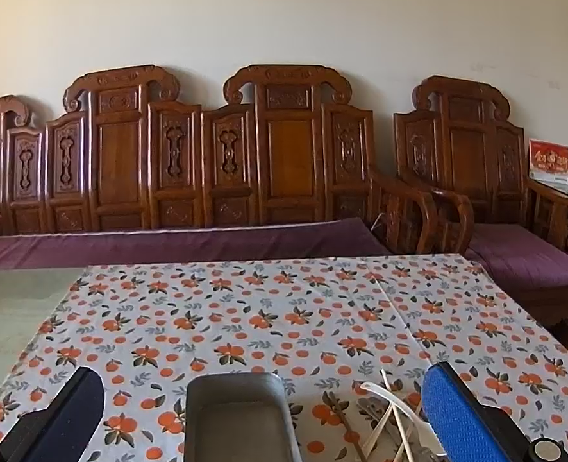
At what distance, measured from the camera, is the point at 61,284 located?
81.8 cm

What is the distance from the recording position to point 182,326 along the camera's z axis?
2.240 feet

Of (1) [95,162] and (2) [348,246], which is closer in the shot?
(2) [348,246]

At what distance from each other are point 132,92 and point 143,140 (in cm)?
21.4

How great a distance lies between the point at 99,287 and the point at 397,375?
647mm

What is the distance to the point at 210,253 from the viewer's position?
128.4cm

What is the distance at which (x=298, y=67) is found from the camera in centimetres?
151.8

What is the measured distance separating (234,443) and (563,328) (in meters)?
1.465

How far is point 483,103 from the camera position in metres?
1.610

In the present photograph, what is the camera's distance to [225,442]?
1.412 ft

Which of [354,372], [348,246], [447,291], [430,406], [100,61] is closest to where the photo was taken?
[430,406]

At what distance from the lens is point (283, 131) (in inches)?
61.46

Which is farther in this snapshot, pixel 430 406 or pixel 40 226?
pixel 40 226

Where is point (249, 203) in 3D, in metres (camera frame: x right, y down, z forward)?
(-0.136, -0.109, 1.572)

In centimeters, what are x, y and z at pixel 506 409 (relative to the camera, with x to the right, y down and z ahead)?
(32.9, 25.1, 46.6)

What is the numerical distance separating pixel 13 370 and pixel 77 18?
1533 mm

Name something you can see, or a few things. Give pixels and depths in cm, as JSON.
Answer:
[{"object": "tin", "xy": [240, 452], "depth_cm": 41.7}]

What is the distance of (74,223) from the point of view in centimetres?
151.4
